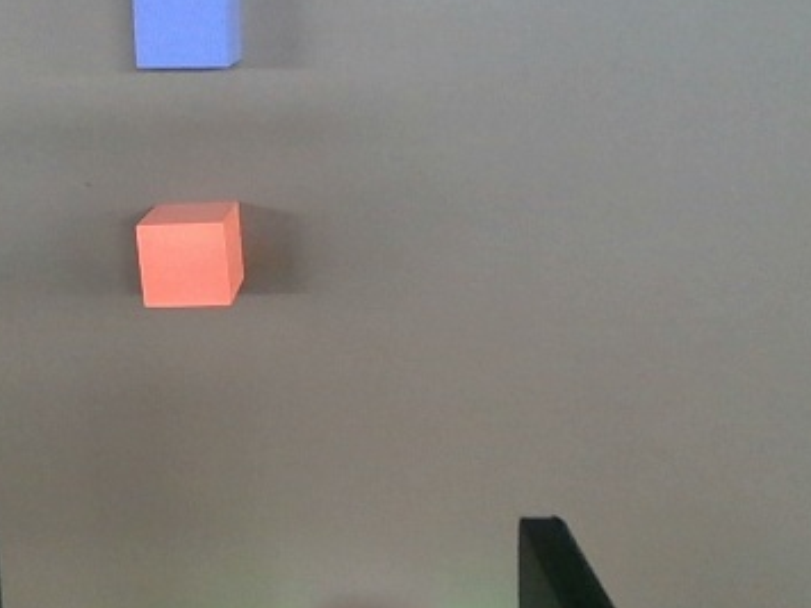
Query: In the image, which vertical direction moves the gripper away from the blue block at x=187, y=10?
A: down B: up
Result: A
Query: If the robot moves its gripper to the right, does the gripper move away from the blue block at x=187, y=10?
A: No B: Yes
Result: B
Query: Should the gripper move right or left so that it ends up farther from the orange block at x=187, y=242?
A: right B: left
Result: A
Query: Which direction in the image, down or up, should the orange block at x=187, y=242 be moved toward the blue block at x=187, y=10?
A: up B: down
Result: A
